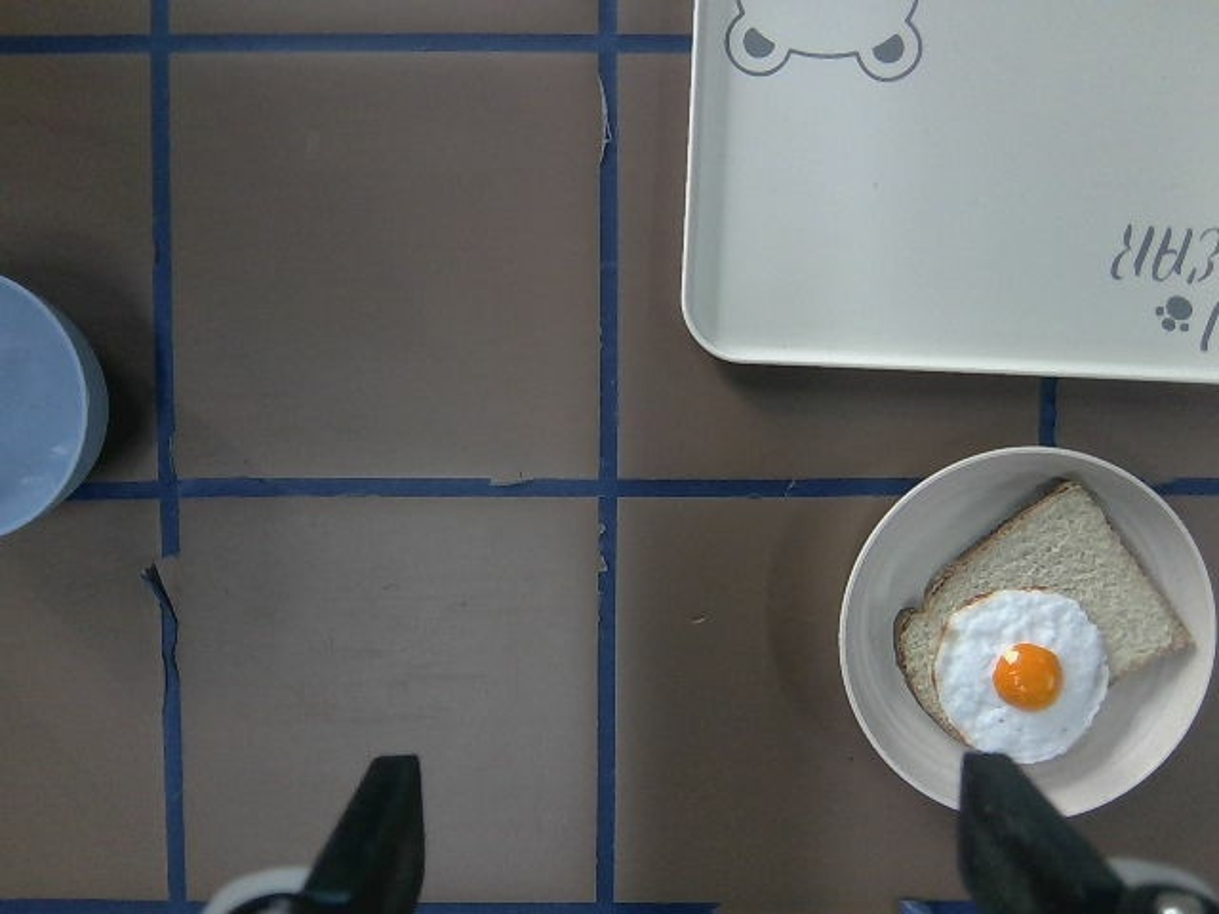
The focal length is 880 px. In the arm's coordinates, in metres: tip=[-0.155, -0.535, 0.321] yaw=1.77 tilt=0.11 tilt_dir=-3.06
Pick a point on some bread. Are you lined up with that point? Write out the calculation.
Bread: at (1059, 547)
Where the gripper would land: (635, 562)
Error right in the picture ≈ 0.222 m
Error up in the picture ≈ 0.006 m
Picture right, in the arm's axes = (cos(yaw), sin(yaw)) = (cos(1.77), sin(1.77)) = (-0.198, 0.980)
Picture up, in the arm's axes = (-sin(yaw), cos(yaw)) = (-0.980, -0.198)
Move = error right × picture right + error up × picture up = 0.222 × (-0.198, 0.980) + 0.006 × (-0.980, -0.198) = (-0.050, 0.216) m
Goal = tip + move = (-0.155, -0.535) + (-0.050, 0.216) = (-0.205, -0.319) m
Length of the move = √((-0.050)² + 0.216²) = 0.222 m
Lined up (within 0.02 m)? 0.222 ≥ 0.02, so no
